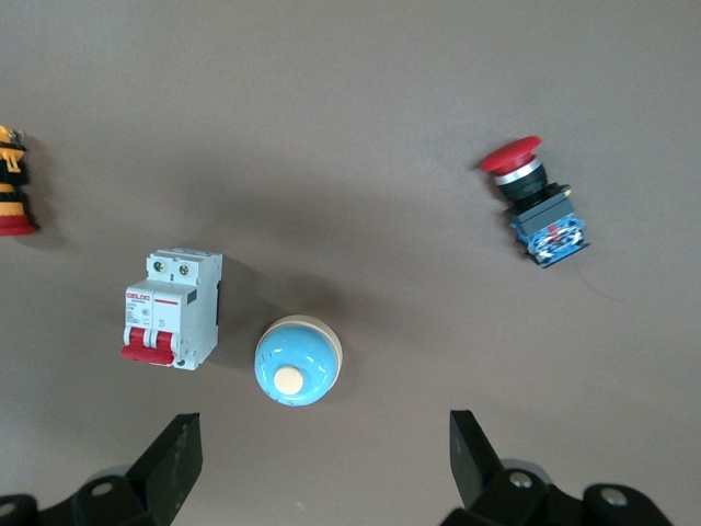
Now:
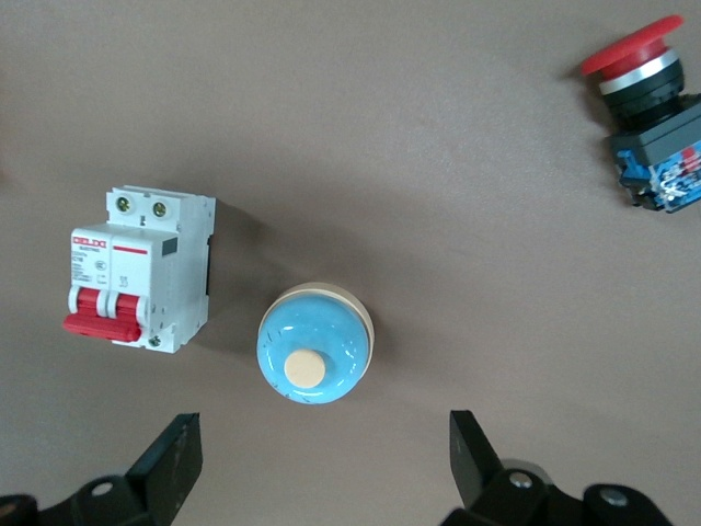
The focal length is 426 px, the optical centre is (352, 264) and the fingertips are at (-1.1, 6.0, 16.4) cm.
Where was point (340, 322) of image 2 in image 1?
[314, 346]
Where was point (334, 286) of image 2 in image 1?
[311, 318]
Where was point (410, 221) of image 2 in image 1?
[366, 271]
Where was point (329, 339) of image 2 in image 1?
[306, 358]
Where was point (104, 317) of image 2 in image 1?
[148, 347]
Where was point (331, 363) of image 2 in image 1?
[307, 376]
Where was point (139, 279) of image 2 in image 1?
[172, 322]
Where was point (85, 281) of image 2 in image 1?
[135, 322]
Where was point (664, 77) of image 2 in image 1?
[533, 176]
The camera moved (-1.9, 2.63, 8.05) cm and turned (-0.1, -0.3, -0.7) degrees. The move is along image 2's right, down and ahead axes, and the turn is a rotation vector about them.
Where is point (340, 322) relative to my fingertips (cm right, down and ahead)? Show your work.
In image 1: (314, 346)
Lens distortion: small
With the camera's turn undone = (314, 346) rotated by (0.1, 0.3, 0.7) degrees = (315, 345)
Disparity in x = 315 - 340 = -25 px
Pixels from centre = 315 - 352 = -37 px
Depth = (focal length * move right - pixels from centre * move ahead) / disparity = (426 * (-1.9) - (-37) * 8.05) / (-25) = (-809.4 - (-297.85)) / (-25) = -511.55 / (-25) = 20.5 cm
Right of the camera = (x - centre x) * depth / focal length = (340 - 352) * 20.5 / 426 = -0.6 cm
Down from the camera = (y - centre y) * depth / focal length = (322 - 264) * 20.5 / 426 = 2.8 cm
Offset = (right, down, depth) - fingertips = (-0.6, 2.8, 20.5) - (-1.1, 6.0, 16.4) = (0.5, -3.2, 4.1) cm
Between the fingers? no
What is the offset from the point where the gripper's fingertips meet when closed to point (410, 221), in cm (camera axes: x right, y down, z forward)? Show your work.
In image 1: (366, 271)
Lens distortion: small
With the camera's turn undone = (366, 271) rotated by (0.1, 0.3, 0.7) degrees = (368, 270)
Disparity in y = 270 - 221 = 49 px
Pixels from centre = 270 - 264 = 6 px
Depth = (focal length * move down - pixels from centre * move ahead) / disparity = (426 * 2.63 - 6 * 8.05) / 49 = (1120.38 - 48.3) / 49 = 1072.08 / 49 = 21.9 cm
Right of the camera = (x - centre x) * depth / focal length = (410 - 352) * 21.9 / 426 = 3.0 cm
Down from the camera = (y - centre y) * depth / focal length = (221 - 264) * 21.9 / 426 = -2.2 cm
Offset = (right, down, depth) - fingertips = (3.0, -2.2, 21.9) - (-1.1, 6.0, 16.4) = (4.1, -8.2, 5.5) cm
Between the fingers? no
